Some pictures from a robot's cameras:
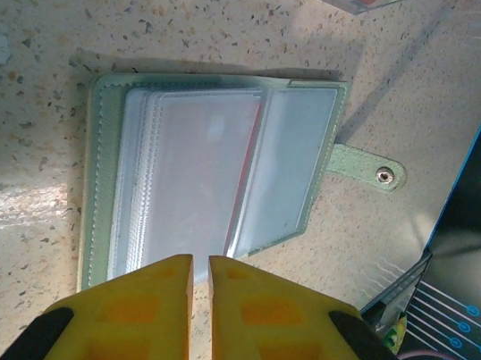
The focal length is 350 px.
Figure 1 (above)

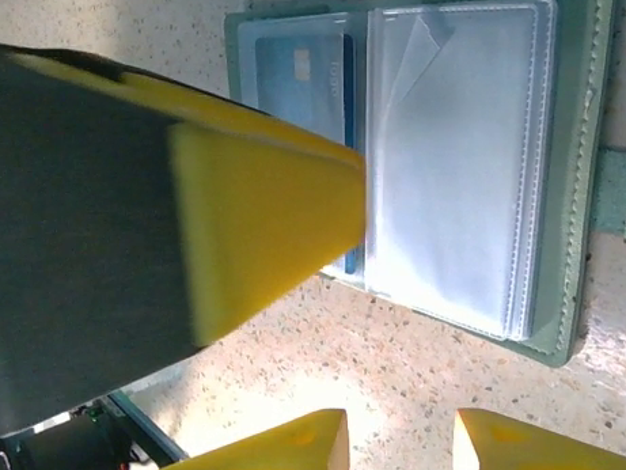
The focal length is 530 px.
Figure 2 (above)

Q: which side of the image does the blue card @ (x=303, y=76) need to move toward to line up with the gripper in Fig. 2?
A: right
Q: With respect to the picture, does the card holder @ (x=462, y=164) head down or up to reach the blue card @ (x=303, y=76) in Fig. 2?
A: up
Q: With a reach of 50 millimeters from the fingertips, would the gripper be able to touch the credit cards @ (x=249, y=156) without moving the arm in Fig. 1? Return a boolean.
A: false
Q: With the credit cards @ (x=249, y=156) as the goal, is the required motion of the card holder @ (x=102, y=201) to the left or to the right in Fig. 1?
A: right
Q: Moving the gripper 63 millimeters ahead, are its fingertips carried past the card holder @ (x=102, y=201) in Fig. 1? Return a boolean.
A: true
